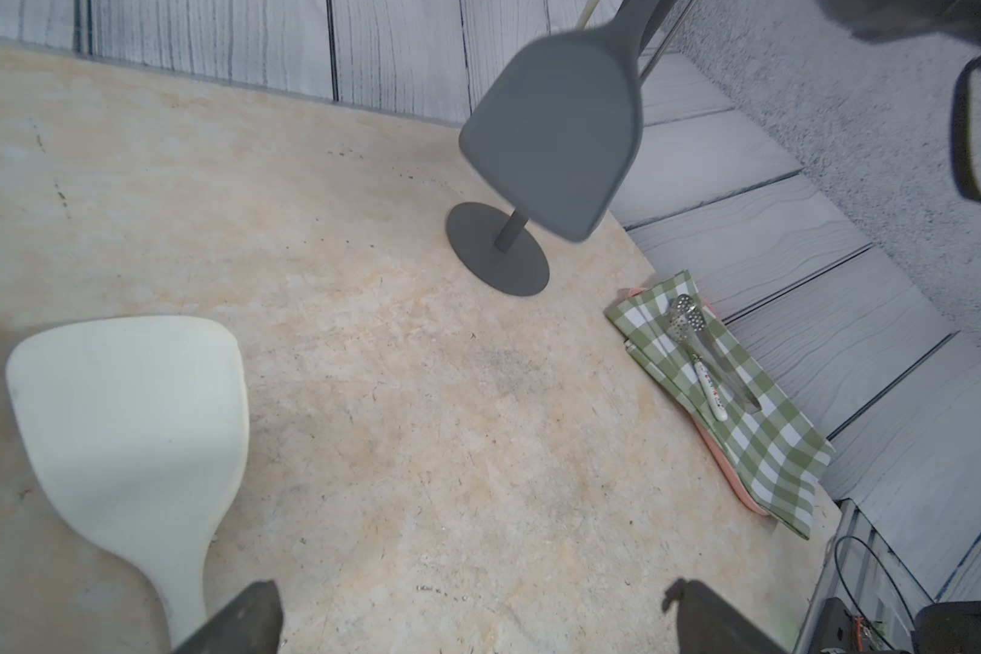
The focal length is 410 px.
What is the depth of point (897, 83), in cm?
46.9
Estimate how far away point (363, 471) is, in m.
0.27
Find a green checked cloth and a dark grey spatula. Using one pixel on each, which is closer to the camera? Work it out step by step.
Green checked cloth: pixel (779, 453), depth ~ 53.2 cm
Dark grey spatula: pixel (549, 137), depth ~ 25.9 cm
Comparison: 25.9 < 53.2
Closer: dark grey spatula
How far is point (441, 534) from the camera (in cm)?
27.3
